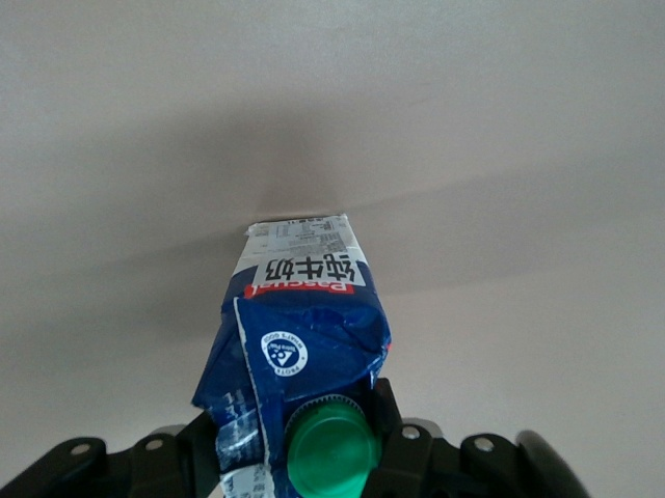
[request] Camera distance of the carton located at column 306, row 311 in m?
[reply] 0.129
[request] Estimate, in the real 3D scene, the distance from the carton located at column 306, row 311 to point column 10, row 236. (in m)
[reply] 0.295
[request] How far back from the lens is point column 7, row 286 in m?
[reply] 0.321
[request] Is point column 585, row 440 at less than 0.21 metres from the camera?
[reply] no
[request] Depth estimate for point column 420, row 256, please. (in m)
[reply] 0.333
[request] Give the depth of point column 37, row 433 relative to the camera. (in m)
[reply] 0.391
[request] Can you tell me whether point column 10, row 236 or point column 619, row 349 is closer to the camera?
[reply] point column 10, row 236
